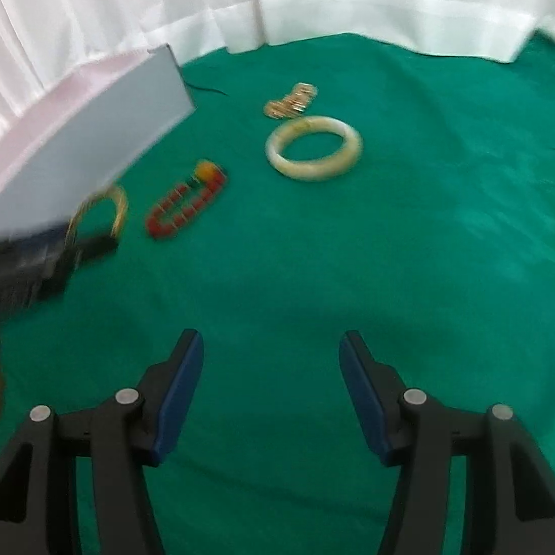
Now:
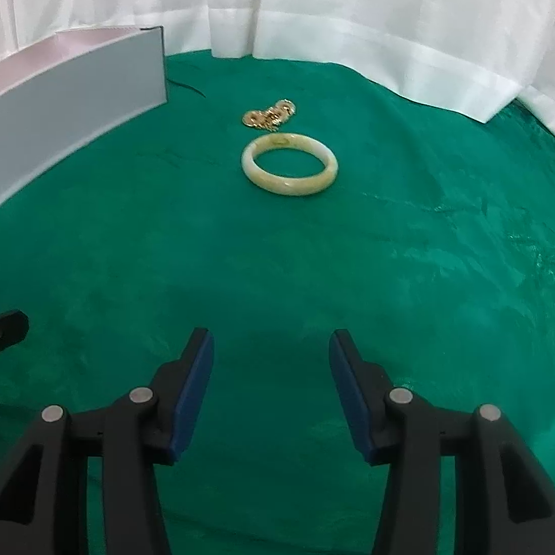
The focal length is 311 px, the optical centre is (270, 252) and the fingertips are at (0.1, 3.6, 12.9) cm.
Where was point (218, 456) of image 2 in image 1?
[257, 426]
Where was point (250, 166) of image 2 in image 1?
[275, 158]
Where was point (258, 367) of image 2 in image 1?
[292, 345]
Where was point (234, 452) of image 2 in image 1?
[271, 421]
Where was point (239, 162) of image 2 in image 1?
[265, 155]
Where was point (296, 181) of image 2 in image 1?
[320, 164]
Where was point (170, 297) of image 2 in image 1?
[215, 291]
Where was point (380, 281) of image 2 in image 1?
[405, 250]
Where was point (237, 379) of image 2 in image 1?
[273, 358]
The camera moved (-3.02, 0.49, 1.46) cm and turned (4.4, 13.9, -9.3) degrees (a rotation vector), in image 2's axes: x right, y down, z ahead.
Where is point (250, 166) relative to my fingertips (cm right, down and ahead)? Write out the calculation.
Match in image 1: (275, 158)
Lens distortion: small
Without the rotation = (275, 158) rotated by (-4.4, -13.9, 9.3) degrees = (213, 178)
Disparity in x = 213 - 250 = -37 px
Pixels from centre = 213 - 270 = -57 px
Depth = (focal length * move right - pixels from centre * move ahead) / disparity = (311 * (-3.02) - (-57) * 1.46) / (-37) = (-939.22 - (-83.22)) / (-37) = -856 / (-37) = 23.1 cm
Right of the camera ≈ -1.5 cm
Down from the camera ≈ -6.6 cm
Offset = (right, down, depth) - fingertips = (-1.5, -6.6, 23.1) - (0.1, 3.6, 12.9) = (-1.6, -10.2, 10.2) cm
Would closing now pinch that exact spot? no
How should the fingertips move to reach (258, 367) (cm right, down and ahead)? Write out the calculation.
Match in image 1: (292, 345)
Lens distortion: small
Without the rotation = (292, 345) rotated by (-4.4, -13.9, 9.3) degrees = (198, 370)
Disparity in x = 198 - 258 = -60 px
Pixels from centre = 198 - 270 = -72 px
Depth = (focal length * move right - pixels from centre * move ahead) / disparity = (311 * (-3.02) - (-72) * 1.46) / (-60) = (-939.22 - (-105.12)) / (-60) = -834.1 / (-60) = 13.9 cm
Right of the camera ≈ -0.6 cm
Down from the camera ≈ 5.4 cm
Offset = (right, down, depth) - fingertips = (-0.6, 5.4, 13.9) - (0.1, 3.6, 12.9) = (-0.7, 1.8, 1.0) cm
Would closing now pinch that exact spot? no
